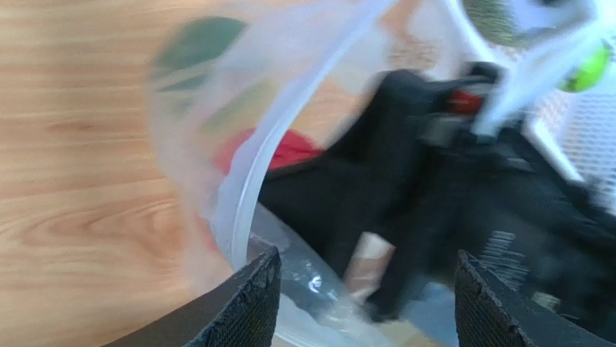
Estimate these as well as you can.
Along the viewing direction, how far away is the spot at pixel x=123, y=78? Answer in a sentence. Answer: The spot at pixel x=123, y=78 sits 38.7 cm from the camera.
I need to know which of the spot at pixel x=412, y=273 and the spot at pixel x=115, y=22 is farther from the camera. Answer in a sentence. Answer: Of the two, the spot at pixel x=412, y=273 and the spot at pixel x=115, y=22, the farther is the spot at pixel x=115, y=22.
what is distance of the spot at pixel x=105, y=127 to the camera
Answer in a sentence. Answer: The distance from the camera to the spot at pixel x=105, y=127 comes out to 37.9 cm.
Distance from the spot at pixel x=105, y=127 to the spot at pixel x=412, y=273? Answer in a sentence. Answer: In the real scene, the spot at pixel x=412, y=273 and the spot at pixel x=105, y=127 are separated by 27.7 cm, point to point.
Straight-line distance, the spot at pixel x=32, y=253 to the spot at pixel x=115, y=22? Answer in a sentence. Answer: The distance from the spot at pixel x=32, y=253 to the spot at pixel x=115, y=22 is 16.9 cm.
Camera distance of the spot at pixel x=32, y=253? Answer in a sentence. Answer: The estimated depth of the spot at pixel x=32, y=253 from the camera is 35.0 cm.
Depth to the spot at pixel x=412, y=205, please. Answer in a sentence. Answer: From the lens, the spot at pixel x=412, y=205 is about 17.1 cm away.
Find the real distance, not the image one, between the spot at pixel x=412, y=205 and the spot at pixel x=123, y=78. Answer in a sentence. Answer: Between the spot at pixel x=412, y=205 and the spot at pixel x=123, y=78, the distance is 28.3 cm.
